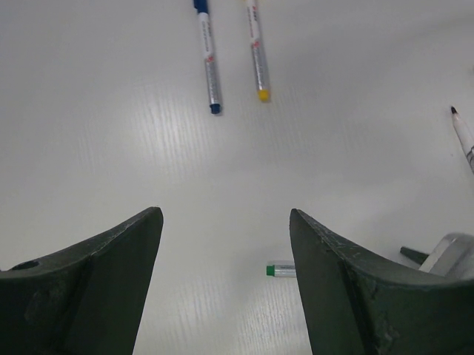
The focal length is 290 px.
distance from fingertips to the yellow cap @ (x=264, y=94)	158 mm
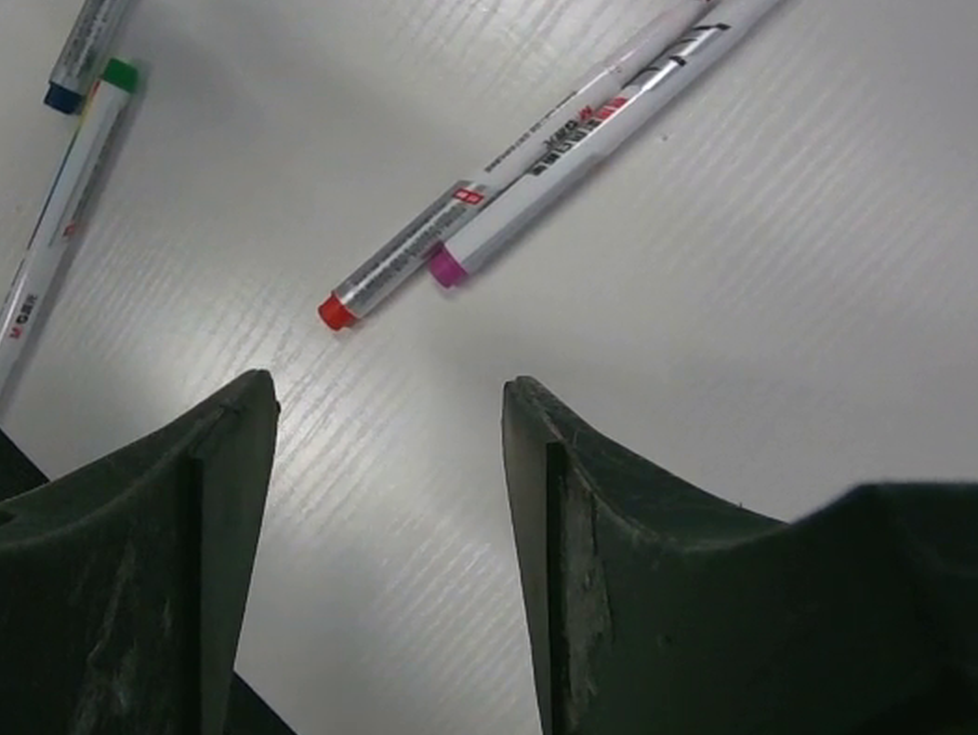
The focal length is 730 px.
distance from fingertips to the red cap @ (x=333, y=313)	55 mm
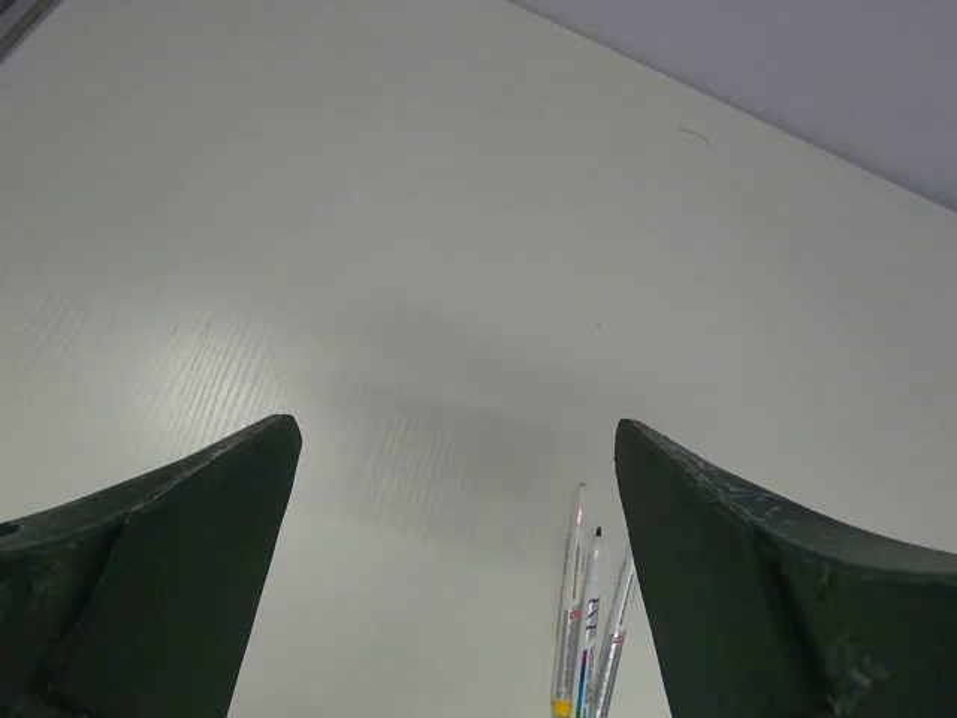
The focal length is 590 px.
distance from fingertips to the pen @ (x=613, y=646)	250 mm
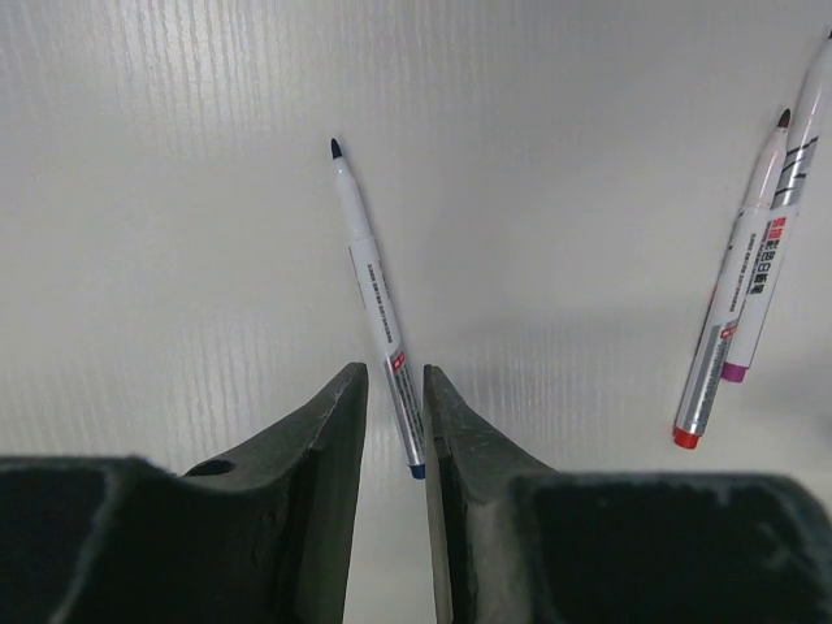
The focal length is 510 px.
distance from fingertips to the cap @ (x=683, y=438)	131 mm
